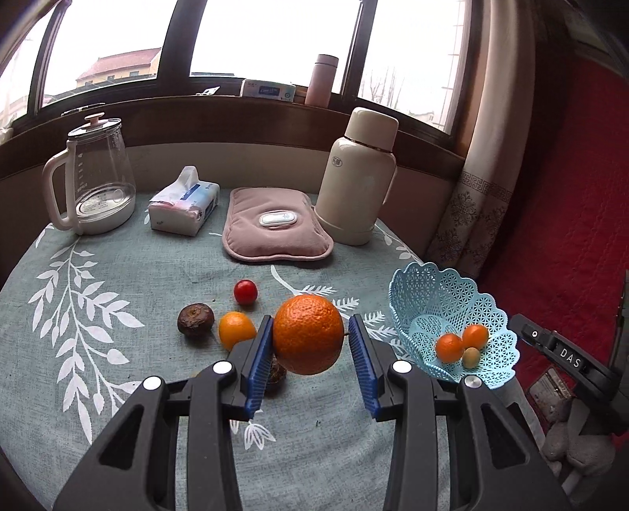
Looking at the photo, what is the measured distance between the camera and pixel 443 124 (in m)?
0.811

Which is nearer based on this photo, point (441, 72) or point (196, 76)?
point (196, 76)

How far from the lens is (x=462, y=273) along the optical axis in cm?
90.2

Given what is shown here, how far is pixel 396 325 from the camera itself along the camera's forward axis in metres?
0.233

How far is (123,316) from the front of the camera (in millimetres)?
211

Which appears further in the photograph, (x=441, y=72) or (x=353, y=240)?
(x=441, y=72)

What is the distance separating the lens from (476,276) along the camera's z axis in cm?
89.3

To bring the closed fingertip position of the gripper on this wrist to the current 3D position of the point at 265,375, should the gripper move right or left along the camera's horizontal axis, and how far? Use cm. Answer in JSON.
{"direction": "left", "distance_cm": 1.9}

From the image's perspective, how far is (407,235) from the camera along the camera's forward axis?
3.015 feet

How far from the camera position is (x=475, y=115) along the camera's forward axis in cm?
70.8

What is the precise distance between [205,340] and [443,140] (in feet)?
3.536

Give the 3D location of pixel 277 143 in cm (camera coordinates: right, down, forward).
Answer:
(-8.5, -28.7, 54.7)

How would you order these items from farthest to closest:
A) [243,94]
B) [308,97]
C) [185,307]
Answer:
1. [308,97]
2. [243,94]
3. [185,307]

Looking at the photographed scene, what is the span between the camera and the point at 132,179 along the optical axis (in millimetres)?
351

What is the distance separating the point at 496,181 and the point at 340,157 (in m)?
0.743

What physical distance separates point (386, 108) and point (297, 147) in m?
0.386

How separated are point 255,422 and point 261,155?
21.84 inches

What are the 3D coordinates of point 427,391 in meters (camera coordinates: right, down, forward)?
(0.037, 0.043, 0.063)

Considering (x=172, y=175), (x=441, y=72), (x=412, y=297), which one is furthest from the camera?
(x=441, y=72)

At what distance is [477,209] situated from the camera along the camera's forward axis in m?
0.759

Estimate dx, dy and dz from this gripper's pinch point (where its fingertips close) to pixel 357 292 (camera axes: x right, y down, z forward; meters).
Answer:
(0.065, 0.012, 0.210)

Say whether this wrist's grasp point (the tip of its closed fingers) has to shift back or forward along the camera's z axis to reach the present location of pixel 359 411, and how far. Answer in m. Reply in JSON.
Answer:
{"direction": "forward", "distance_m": 0.066}

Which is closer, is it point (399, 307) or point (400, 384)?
point (400, 384)

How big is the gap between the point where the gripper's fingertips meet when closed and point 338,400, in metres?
0.129

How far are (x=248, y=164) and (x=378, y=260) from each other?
385 mm

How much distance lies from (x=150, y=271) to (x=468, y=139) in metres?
1.126

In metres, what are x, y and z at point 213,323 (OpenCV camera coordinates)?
(-0.102, 0.066, 0.230)
